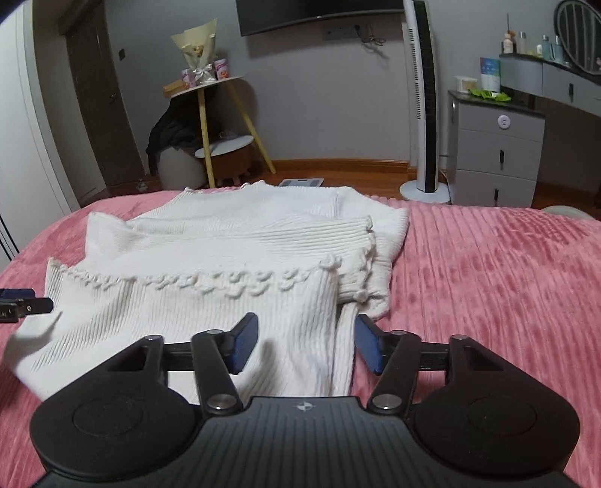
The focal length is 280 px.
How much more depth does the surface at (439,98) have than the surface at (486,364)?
Roughly 1053 millimeters.
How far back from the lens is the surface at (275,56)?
1392 millimeters or so.
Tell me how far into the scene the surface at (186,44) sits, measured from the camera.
1195 millimeters or so.
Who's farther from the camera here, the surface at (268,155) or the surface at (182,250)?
The surface at (268,155) is more distant.
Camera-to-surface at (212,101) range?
The surface at (212,101) sits about 1662 millimeters away.
